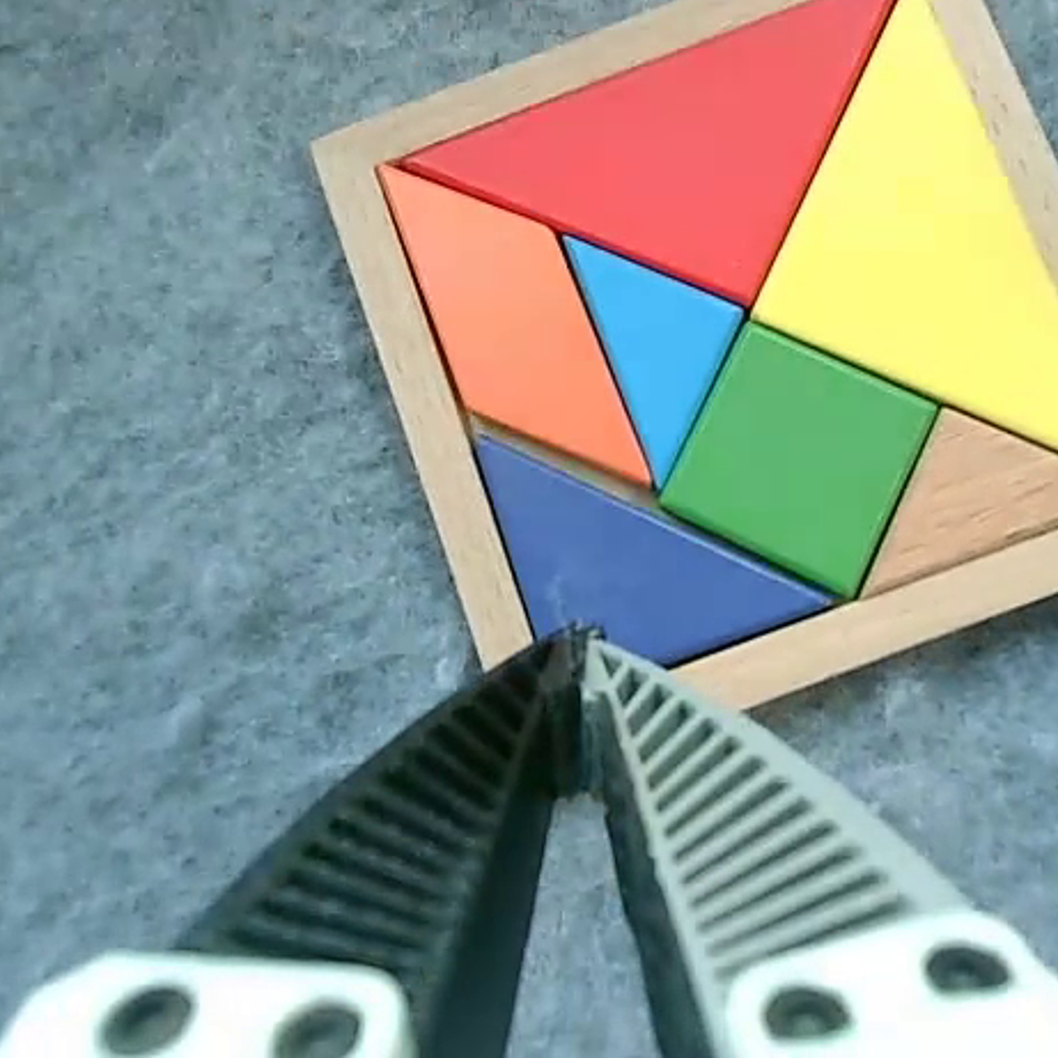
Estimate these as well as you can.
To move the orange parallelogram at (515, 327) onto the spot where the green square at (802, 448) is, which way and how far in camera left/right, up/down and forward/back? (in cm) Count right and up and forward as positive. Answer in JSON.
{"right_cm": 4.8, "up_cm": -2.2, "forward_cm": -0.8}
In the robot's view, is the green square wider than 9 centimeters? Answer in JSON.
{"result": false}
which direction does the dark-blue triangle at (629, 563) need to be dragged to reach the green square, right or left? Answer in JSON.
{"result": "right"}
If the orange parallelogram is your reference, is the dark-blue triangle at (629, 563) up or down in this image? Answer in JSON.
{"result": "down"}
